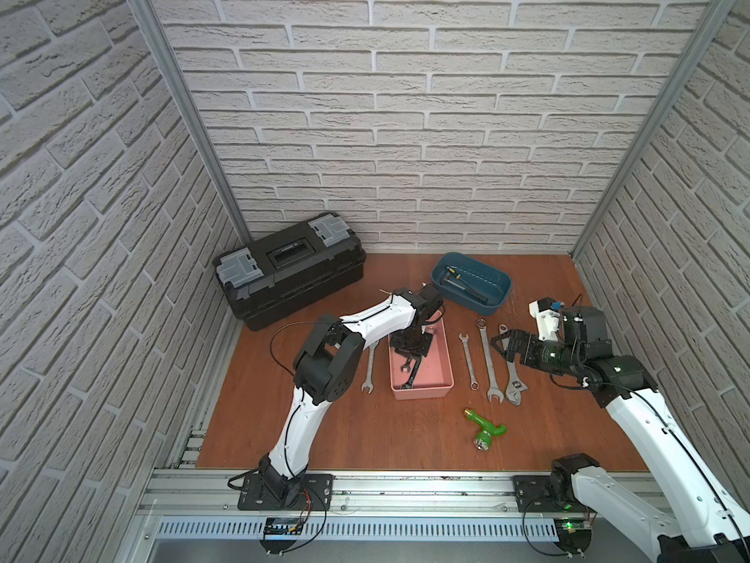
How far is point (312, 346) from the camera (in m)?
0.576
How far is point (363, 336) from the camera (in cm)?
57.7
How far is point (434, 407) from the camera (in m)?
0.881
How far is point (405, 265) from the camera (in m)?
1.198
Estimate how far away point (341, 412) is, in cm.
87.3
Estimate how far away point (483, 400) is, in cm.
89.4
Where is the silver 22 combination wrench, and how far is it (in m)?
(494, 391), 0.904 m
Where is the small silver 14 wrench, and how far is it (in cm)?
(474, 384), 91.3 cm
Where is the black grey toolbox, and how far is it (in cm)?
(265, 279), 92.1 cm
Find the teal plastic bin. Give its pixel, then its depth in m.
(467, 282), 1.137 m
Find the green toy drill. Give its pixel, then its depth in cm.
(483, 439), 79.9 cm
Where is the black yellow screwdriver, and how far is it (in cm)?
(450, 268), 116.1 cm
